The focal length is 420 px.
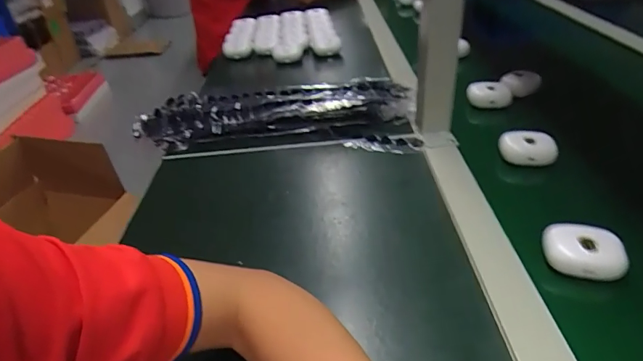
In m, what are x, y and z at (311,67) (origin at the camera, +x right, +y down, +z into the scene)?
(-0.019, -0.226, 0.824)

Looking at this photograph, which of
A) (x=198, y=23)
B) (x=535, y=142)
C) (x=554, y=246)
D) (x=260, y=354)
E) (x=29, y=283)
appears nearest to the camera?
(x=29, y=283)

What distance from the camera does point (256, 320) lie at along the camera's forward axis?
0.255 metres

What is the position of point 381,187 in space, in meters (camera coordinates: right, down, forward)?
(0.067, 0.008, 0.463)

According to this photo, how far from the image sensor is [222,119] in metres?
0.580

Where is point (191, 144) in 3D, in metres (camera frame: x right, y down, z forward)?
(-0.181, -0.050, 0.577)

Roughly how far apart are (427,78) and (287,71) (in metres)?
0.365

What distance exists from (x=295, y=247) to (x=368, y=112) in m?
0.258

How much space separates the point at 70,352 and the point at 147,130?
0.428m

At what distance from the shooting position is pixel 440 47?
522 millimetres

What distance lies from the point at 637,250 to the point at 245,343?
0.779 meters

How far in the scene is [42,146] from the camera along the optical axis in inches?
43.42

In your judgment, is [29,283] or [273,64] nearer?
[29,283]

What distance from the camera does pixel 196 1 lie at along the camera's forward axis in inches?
52.79

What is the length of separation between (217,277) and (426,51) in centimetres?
42.1

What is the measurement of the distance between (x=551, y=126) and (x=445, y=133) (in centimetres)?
57.0

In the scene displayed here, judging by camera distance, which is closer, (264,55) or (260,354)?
(260,354)

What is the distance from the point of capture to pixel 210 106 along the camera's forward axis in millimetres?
582

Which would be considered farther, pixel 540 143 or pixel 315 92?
pixel 315 92

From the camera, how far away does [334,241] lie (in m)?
0.413

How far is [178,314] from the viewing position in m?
0.238

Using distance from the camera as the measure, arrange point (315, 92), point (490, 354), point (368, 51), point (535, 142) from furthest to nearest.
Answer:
point (368, 51) → point (315, 92) → point (535, 142) → point (490, 354)

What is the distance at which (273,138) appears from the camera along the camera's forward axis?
0.573m
